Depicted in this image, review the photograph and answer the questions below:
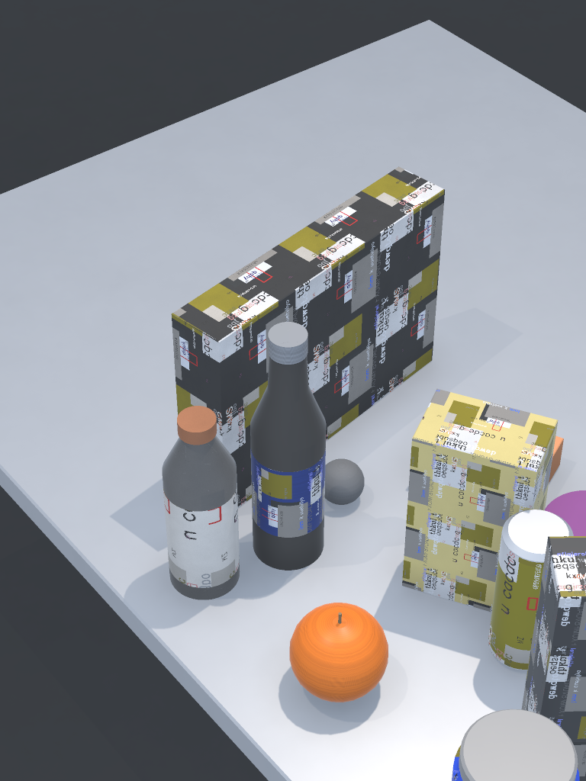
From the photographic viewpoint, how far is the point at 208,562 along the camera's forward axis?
1.307 m

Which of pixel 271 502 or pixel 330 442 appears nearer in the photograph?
pixel 271 502

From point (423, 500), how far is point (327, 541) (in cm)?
13.9

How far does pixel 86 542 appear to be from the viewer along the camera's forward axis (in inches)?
54.49

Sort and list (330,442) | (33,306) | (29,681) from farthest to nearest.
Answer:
(29,681) → (33,306) → (330,442)

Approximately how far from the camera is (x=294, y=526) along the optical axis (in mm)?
1326

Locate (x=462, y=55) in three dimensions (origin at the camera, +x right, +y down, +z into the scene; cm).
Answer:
(20.6, -40.6, 198.1)

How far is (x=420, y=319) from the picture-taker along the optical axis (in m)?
1.503

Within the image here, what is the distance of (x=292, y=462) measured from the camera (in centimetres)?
127.7

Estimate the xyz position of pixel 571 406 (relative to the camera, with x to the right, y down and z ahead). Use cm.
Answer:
(25.7, 1.5, 151.1)

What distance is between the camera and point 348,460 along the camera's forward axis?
1.407m

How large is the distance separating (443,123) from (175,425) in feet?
1.892

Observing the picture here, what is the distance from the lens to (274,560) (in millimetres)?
1356

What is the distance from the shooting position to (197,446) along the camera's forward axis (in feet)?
4.077

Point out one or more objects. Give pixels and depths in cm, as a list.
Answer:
- ball (342, 481): 139.0 cm
- can (520, 583): 121.5 cm

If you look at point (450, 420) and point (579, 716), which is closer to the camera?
point (579, 716)

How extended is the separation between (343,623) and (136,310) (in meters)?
0.503

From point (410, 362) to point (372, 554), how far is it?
0.230 m
